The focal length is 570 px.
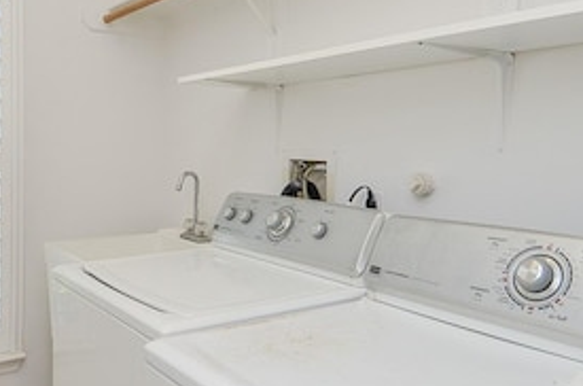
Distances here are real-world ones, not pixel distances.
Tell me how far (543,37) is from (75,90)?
1922 millimetres

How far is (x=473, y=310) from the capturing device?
3.53 feet

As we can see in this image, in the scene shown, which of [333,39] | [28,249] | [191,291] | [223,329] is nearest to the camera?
[223,329]

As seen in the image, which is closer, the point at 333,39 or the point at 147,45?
the point at 333,39

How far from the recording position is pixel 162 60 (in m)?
2.68

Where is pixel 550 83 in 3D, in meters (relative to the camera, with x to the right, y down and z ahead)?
(0.55, -0.24, 1.29)

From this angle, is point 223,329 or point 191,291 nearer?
point 223,329

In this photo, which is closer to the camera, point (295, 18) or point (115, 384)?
point (115, 384)

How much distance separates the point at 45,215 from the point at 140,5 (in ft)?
3.22

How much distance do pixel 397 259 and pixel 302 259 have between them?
29 cm

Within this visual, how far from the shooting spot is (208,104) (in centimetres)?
236

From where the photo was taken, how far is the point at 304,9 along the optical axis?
6.18 feet

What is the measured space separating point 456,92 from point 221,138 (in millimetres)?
1092

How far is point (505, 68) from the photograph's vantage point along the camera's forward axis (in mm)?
1347

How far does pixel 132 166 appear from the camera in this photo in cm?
261

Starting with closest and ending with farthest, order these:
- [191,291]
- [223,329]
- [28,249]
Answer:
[223,329] → [191,291] → [28,249]

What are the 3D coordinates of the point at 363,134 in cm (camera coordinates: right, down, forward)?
(20, -17, 169)

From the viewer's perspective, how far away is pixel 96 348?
1222mm

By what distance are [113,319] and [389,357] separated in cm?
56

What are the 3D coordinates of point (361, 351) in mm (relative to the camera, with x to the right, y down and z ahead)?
(108, 258, 962)

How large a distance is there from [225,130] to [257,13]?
0.52 meters

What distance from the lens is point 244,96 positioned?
2149 mm

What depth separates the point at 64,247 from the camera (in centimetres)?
206
